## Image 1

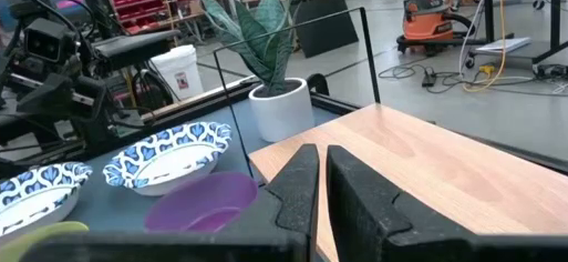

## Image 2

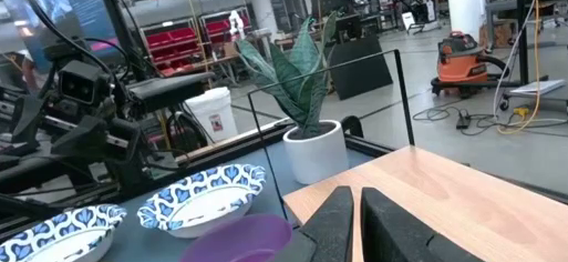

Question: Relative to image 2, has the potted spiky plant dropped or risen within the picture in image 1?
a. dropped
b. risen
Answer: b

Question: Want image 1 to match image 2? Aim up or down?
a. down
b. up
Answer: b

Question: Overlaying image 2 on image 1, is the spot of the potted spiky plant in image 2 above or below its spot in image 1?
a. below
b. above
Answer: a

